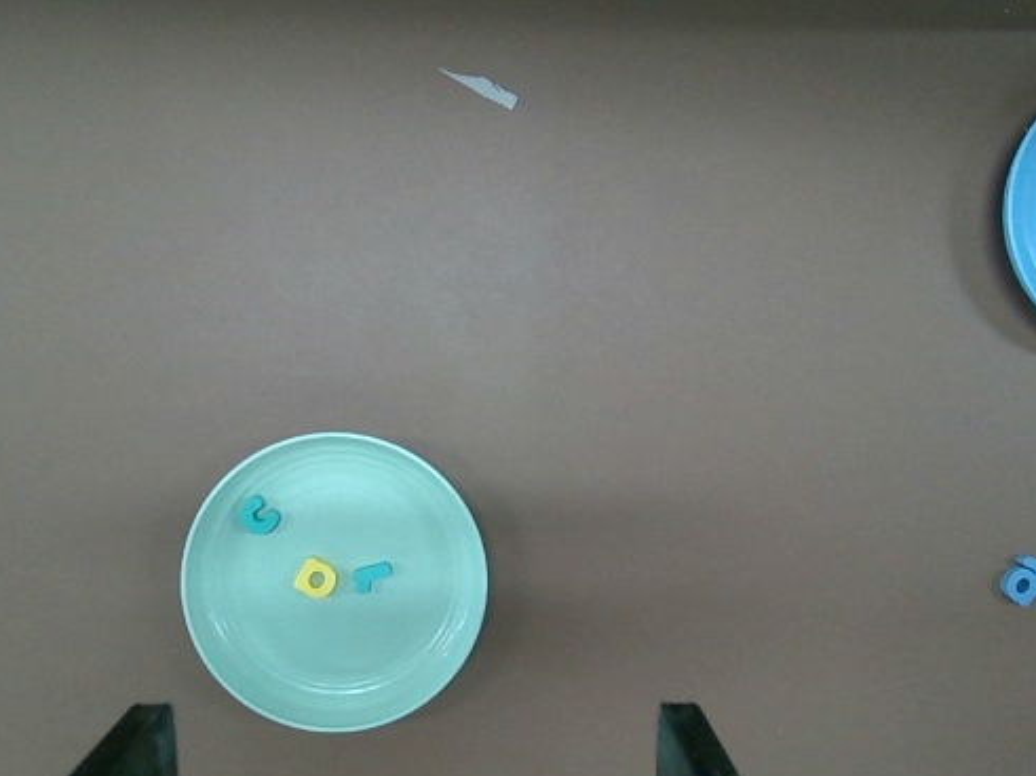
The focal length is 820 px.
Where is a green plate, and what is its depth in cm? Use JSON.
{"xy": [353, 656], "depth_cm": 55.4}
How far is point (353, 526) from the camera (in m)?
0.55
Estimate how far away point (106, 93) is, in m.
0.54
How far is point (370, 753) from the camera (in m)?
0.56
